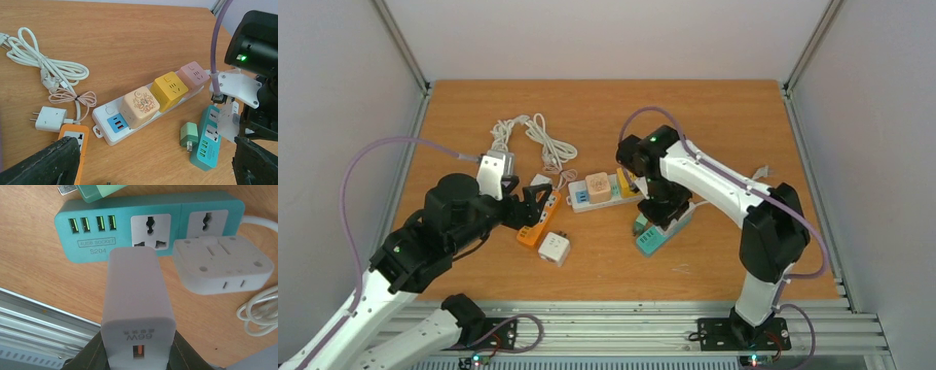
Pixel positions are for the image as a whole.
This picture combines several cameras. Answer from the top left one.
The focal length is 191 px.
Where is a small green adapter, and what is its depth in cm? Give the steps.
Position in the image: (188, 135)
Endpoints: (188, 122), (188, 151)
Span in the image = 151 - 122 = 29 px
Actual span ≈ 6.2 cm
Depth = focal length * actual span / span in the image = 191 * 6.2 / 29 = 40.8 cm
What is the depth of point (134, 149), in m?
0.391
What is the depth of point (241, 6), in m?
0.818
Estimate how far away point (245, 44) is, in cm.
21.6
